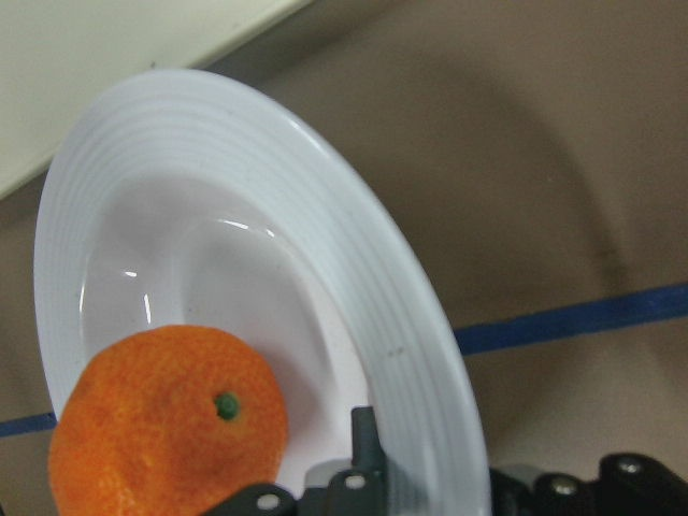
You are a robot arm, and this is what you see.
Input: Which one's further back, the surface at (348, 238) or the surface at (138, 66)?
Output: the surface at (138, 66)
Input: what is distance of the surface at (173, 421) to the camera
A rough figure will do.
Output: 15 cm
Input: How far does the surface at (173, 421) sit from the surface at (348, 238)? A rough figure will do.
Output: 8 cm
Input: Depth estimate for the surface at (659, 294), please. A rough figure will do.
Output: 14 cm
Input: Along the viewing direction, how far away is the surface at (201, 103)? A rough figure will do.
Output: 14 cm
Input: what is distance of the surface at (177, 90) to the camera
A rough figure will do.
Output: 15 cm
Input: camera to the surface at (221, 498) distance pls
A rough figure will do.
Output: 15 cm
